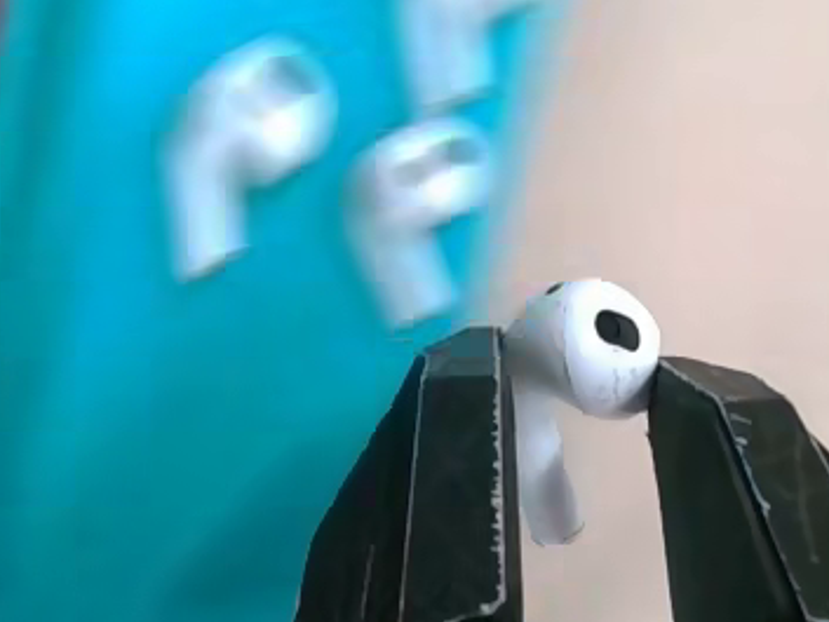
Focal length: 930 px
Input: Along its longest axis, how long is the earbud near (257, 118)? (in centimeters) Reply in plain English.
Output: around 3.1 centimetres
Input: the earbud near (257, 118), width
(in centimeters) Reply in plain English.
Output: My estimate is 1.5 centimetres.
